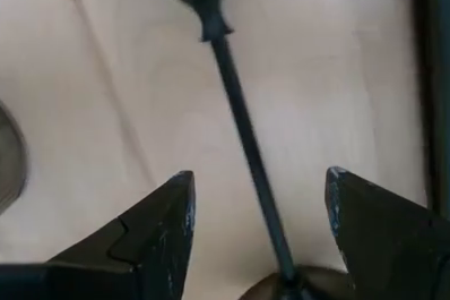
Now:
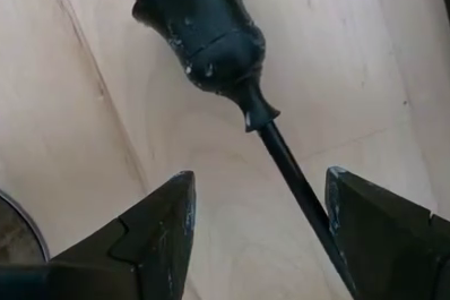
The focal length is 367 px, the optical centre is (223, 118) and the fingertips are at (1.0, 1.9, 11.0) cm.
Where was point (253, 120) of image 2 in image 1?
[207, 32]
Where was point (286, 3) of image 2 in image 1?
out of view
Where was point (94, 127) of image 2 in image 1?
[67, 33]
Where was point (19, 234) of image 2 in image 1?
out of view
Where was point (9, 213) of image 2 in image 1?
out of view
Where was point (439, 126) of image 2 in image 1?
[382, 59]
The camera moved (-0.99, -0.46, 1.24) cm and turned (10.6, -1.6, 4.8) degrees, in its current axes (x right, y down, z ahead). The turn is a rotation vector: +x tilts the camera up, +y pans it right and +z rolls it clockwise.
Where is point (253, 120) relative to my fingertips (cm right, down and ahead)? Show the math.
Same point in image 1: (207, 32)
Lens distortion: small
Corrected for the turn = (207, 32) rotated by (-10.6, 1.6, -4.8) degrees = (213, 103)
Shift in x = 213 − 253 = -40 px
Pixels from centre = 213 − 223 = -10 px
Depth = (focal length × move right − pixels from centre × move ahead) / shift = (367 × (-0.99) − (-10) × 1.24) / (-40) = (-363.33 − (-12.4)) / (-40) = -350.93 / (-40) = 8.8 cm
Right of the camera = (x − centre x) × depth / focal length = (253 − 223) × 8.8 / 367 = 0.7 cm
Down from the camera = (y − centre y) × depth / focal length = (120 − 118) × 8.8 / 367 = 0.0 cm
Offset = (right, down, depth) − fingertips = (0.7, 0.0, 8.8) − (1.0, 1.9, 11.0) = (-0.3, -1.9, -2.2) cm
Would closing now pinch that exact spot? no
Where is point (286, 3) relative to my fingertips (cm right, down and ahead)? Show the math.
Same point in image 1: out of view, so can't triangulate
Depth ≈ 10.9 cm
Right of the camera = (x − centre x) × depth / focal length = (286 − 223) × 10.9 / 367 = 1.9 cm
Down from the camera = (y − centre y) × depth / focal length = (3 − 118) × 10.9 / 367 = -3.4 cm
Offset = (right, down, depth) − fingertips = (1.9, -3.4, 10.9) − (1.0, 1.9, 11.0) = (0.9, -5.3, -0.1) cm
Would closing now pinch that exact spot? no
